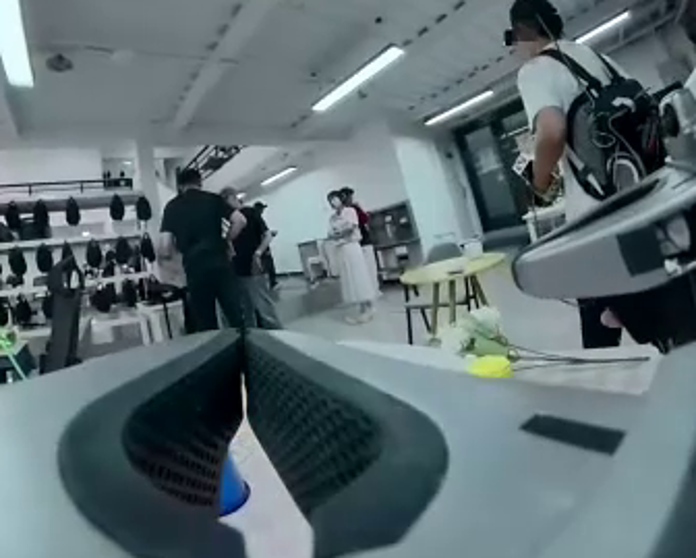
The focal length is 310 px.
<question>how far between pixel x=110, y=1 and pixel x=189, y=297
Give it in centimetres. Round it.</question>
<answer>230 centimetres.</answer>
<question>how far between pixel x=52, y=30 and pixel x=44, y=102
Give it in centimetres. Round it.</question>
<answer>113 centimetres.</answer>
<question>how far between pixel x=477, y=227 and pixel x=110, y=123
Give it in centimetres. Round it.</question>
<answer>621 centimetres.</answer>
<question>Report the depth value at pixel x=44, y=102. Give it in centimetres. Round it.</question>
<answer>174 centimetres.</answer>
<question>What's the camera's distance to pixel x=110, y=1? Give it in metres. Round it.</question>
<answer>1.10 metres.</answer>
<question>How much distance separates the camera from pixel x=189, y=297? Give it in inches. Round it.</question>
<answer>87 inches.</answer>
